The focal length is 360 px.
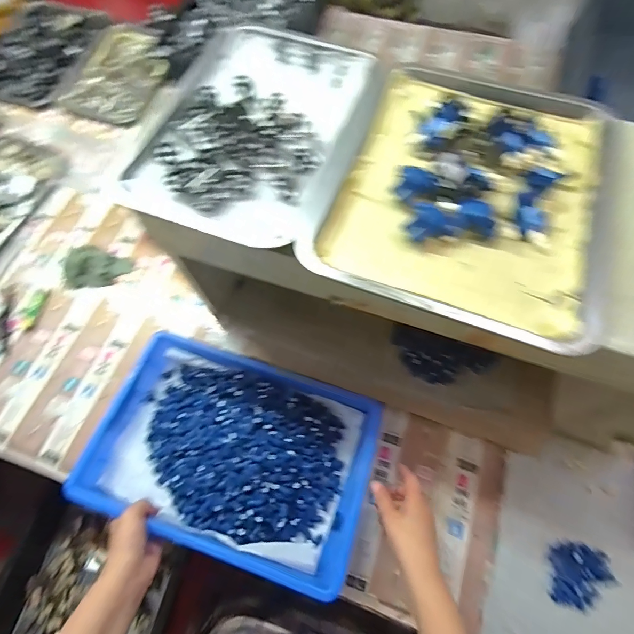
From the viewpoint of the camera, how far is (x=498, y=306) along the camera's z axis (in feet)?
1.06

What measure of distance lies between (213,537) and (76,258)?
0.53 metres

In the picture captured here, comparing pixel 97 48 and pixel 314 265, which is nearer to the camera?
pixel 314 265

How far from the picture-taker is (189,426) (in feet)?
1.69

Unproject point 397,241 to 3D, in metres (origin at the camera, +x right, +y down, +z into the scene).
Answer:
(0.079, -0.074, 0.353)

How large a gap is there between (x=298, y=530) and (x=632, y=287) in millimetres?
468

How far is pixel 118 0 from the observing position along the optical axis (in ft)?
3.33

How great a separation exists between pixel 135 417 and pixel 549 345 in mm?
541

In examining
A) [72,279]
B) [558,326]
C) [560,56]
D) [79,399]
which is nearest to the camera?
[558,326]

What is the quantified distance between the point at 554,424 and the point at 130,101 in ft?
3.49

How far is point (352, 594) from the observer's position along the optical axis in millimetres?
478

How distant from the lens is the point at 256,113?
16.20 inches

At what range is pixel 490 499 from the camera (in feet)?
1.66

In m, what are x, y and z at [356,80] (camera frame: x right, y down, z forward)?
(0.049, -0.289, 0.441)

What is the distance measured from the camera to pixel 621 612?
0.45 metres

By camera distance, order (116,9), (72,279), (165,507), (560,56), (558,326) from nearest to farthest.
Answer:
(558,326) → (165,507) → (72,279) → (560,56) → (116,9)

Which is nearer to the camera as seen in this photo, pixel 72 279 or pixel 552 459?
pixel 552 459

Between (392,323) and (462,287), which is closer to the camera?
(462,287)

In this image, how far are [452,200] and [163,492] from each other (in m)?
0.52

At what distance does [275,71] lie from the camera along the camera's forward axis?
1.484ft

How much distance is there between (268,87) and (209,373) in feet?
1.33

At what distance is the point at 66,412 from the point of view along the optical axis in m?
0.57

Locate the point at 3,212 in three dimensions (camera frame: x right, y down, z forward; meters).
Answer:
(-0.604, -0.201, 0.694)
